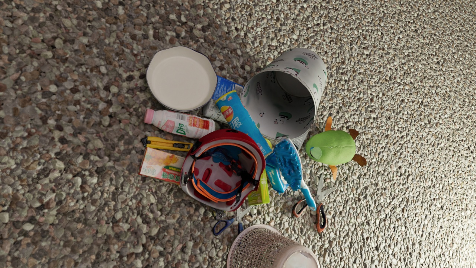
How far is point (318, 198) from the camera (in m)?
1.16
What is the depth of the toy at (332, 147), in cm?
121.1
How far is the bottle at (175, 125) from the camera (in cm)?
97.4
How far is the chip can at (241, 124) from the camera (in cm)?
98.0
